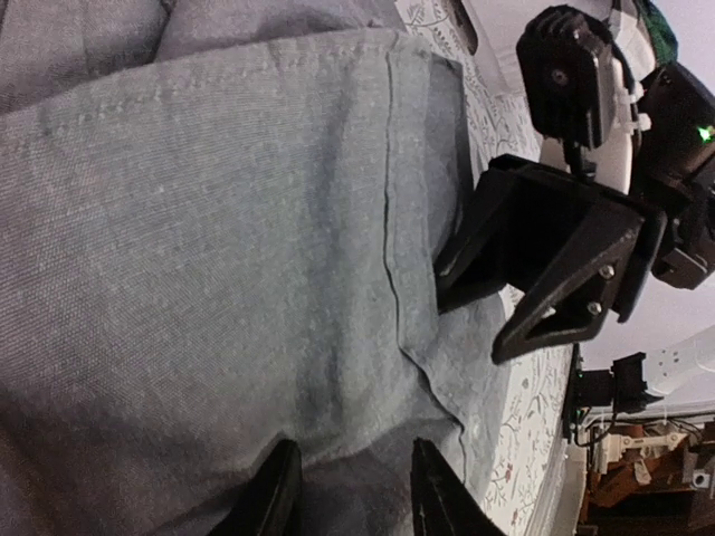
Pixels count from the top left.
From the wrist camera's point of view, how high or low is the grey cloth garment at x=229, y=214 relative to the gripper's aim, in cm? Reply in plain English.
Around 6 centimetres up, I think.

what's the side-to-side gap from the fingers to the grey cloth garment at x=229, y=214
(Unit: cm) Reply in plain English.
3 centimetres left to line up with the grey cloth garment at x=229, y=214.

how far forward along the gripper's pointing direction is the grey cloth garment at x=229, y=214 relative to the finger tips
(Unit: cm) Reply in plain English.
Around 3 centimetres to go.

